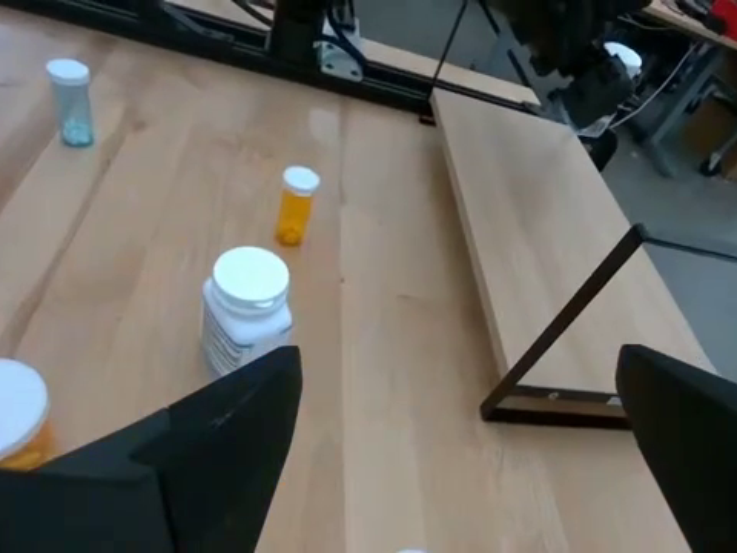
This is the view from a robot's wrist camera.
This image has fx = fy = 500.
The white bottle at (246,309) sits, compared with the pale blue bottle at (68,100), to the right in the photo.
Which way the pale blue bottle at (68,100) moves to reach the small orange bottle at (295,206), left or right in the image: right.
The depth of the small orange bottle at (295,206) relative to the white bottle at (246,309), from the camera's perspective: farther.
Vertical direction of the pale blue bottle at (68,100) from the small orange bottle at (295,206) in the frame: up
